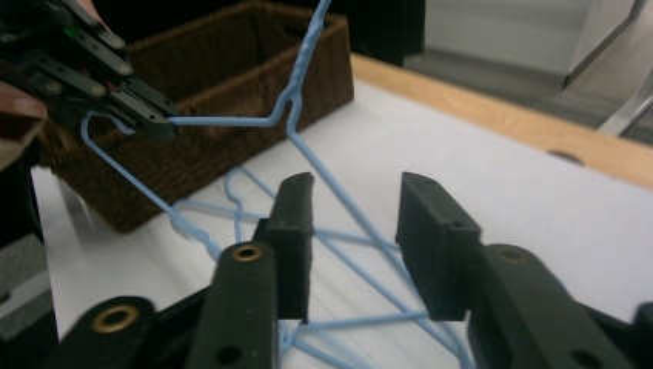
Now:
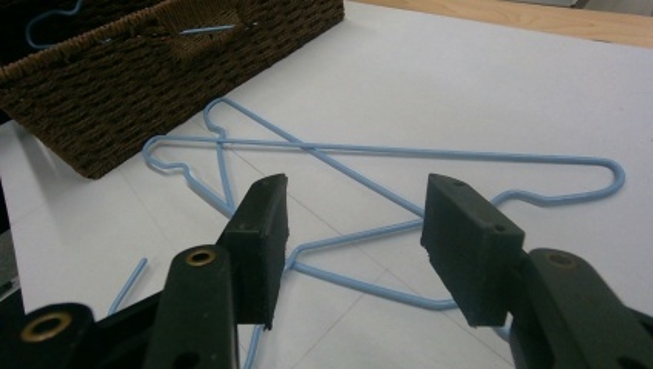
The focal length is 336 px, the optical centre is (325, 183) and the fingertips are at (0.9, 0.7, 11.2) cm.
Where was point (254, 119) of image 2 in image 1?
[267, 193]
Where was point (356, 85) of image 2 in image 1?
[358, 171]
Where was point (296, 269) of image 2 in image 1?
[295, 346]
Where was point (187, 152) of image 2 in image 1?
[207, 218]
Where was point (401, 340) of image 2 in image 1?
out of view
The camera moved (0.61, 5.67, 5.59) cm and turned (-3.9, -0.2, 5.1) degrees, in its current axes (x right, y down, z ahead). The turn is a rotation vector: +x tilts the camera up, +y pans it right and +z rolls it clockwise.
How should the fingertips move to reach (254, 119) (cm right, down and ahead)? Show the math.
In image 1: (267, 193)
Lens distortion: small
Corrected for the turn = (267, 193) rotated by (3.9, 0.2, -5.1) degrees = (268, 175)
Disparity in y = 175 - 119 = 56 px
Pixels from centre = 175 - 183 = -8 px
Depth = (focal length * move down - pixels from centre * move ahead) / disparity = (336 * 5.67 - (-8) * 5.59) / 56 = (1905.12 - (-44.72)) / 56 = 1949.84 / 56 = 34.8 cm
Right of the camera = (x - centre x) * depth / focal length = (254 - 325) * 34.8 / 336 = -7.4 cm
Down from the camera = (y - centre y) * depth / focal length = (119 - 183) * 34.8 / 336 = -6.6 cm
From the fingertips = (right, down, depth) - fingertips = (-7.4, -6.6, 34.8) - (0.9, 0.7, 11.2) = (-8.3, -7.3, 23.6) cm
Between the fingers? no
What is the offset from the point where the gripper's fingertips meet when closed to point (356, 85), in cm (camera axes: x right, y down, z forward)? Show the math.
In image 1: (358, 171)
Lens distortion: small
Corrected for the turn = (358, 171) rotated by (3.9, 0.2, -5.1) degrees = (357, 145)
Disparity in y = 145 - 85 = 60 px
Pixels from centre = 145 - 183 = -38 px
Depth = (focal length * move down - pixels from centre * move ahead) / disparity = (336 * 5.67 - (-38) * 5.59) / 60 = (1905.12 - (-212.42)) / 60 = 2117.54 / 60 = 35.3 cm
Right of the camera = (x - centre x) * depth / focal length = (356 - 325) * 35.3 / 336 = 3.3 cm
Down from the camera = (y - centre y) * depth / focal length = (85 - 183) * 35.3 / 336 = -10.3 cm
From the fingertips = (right, down, depth) - fingertips = (3.3, -10.3, 35.3) - (0.9, 0.7, 11.2) = (2.4, -11.0, 24.1) cm
Between the fingers? no
